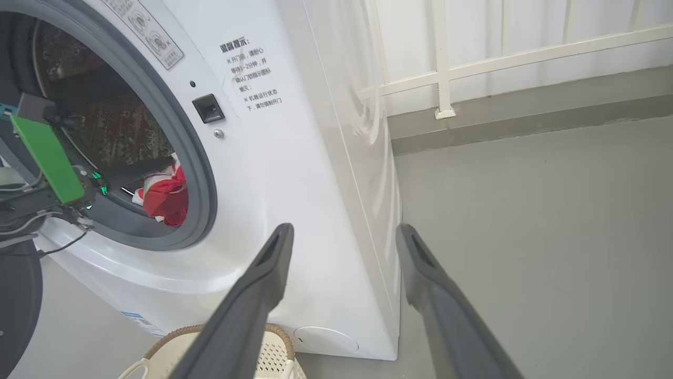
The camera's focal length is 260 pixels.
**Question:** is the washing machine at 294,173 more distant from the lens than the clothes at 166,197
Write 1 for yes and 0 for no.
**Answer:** 0

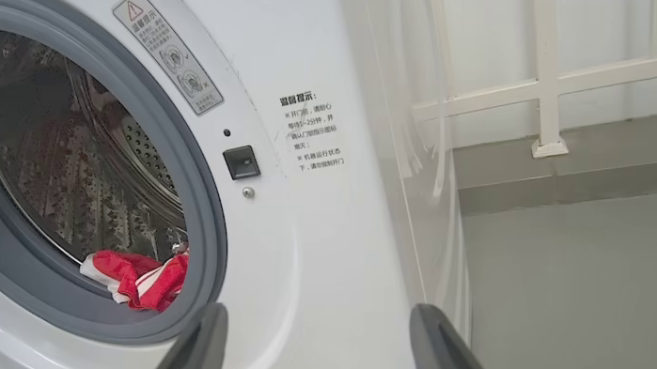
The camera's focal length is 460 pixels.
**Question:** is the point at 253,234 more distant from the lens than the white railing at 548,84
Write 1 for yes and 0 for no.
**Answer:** 0

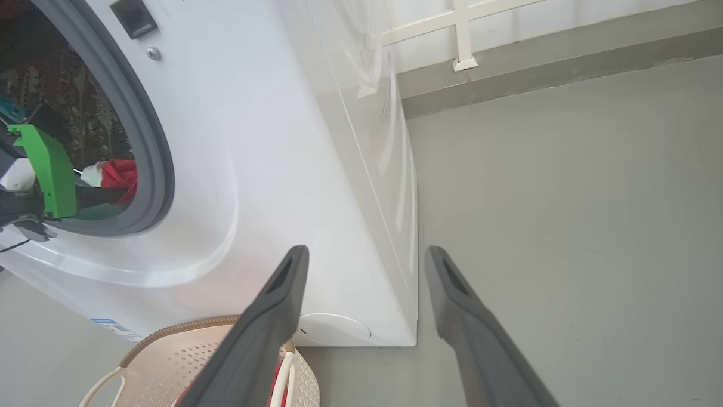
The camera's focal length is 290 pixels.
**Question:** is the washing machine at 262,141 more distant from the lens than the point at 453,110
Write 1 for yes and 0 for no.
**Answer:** 0

